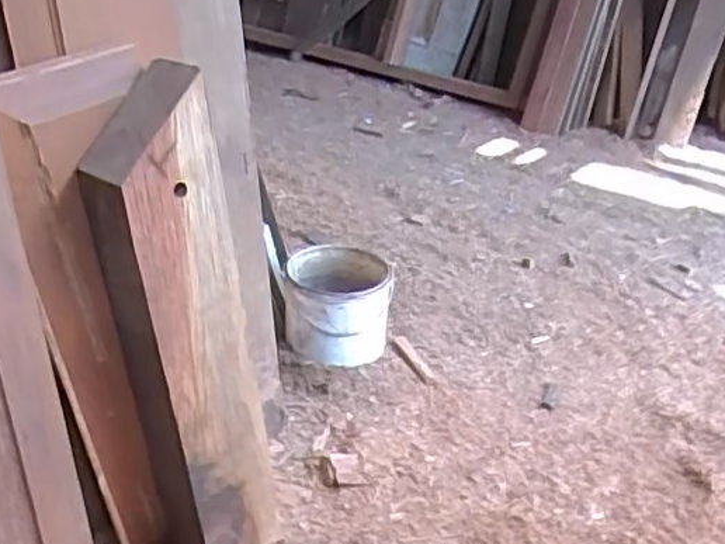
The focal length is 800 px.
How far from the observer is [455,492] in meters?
1.154

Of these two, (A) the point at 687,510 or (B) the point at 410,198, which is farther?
(B) the point at 410,198

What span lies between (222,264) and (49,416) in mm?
280

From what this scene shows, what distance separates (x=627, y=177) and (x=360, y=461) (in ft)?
5.269

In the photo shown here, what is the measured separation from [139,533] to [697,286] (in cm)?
139.9

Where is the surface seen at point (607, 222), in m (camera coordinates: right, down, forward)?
(0.652, -0.129, 2.170)

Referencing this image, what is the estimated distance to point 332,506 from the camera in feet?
3.608

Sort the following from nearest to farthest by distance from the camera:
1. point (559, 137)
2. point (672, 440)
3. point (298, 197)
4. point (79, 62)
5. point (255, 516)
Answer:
point (79, 62) → point (255, 516) → point (672, 440) → point (298, 197) → point (559, 137)

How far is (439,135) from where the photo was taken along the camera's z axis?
9.120ft

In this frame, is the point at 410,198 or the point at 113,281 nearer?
the point at 113,281

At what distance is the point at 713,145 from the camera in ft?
8.818

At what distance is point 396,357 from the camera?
1.408 metres

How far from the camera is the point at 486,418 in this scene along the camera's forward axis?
1.326 metres

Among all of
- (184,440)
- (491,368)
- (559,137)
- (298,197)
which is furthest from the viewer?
(559,137)

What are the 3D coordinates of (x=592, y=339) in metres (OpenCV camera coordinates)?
(0.453, 0.134, 1.597)

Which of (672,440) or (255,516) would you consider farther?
(672,440)

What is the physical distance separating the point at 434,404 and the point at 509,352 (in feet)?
0.849

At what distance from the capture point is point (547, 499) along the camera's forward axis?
45.51 inches

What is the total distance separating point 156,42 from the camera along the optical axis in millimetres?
967

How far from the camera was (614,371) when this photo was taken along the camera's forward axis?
4.889 feet

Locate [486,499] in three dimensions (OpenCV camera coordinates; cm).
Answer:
(17.8, 32.7, 114.9)

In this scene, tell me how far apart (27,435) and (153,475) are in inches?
13.13

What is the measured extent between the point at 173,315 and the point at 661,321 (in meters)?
1.175
